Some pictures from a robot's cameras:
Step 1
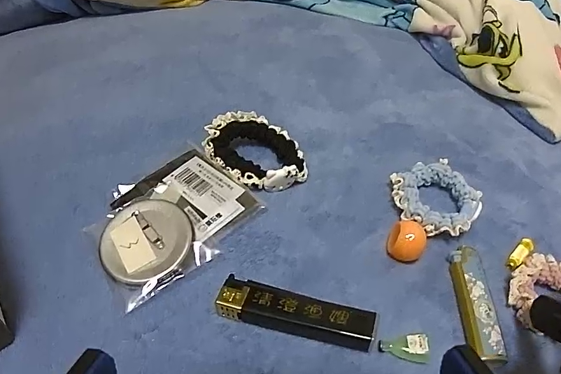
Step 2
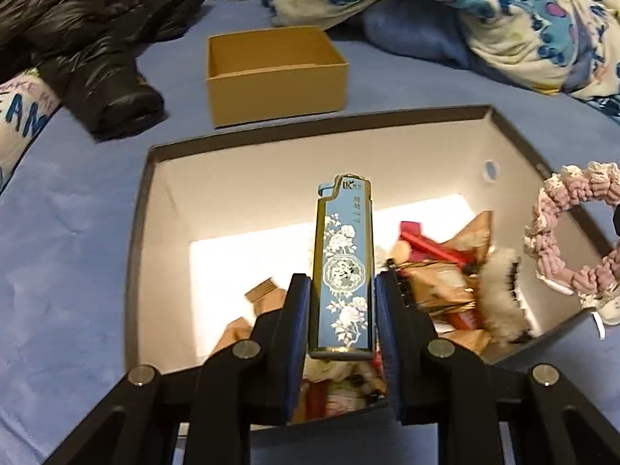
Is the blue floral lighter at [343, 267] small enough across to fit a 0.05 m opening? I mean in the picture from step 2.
Yes

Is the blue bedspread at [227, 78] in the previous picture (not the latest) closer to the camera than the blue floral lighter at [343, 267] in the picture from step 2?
No

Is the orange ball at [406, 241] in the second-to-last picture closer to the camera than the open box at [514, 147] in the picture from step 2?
Yes

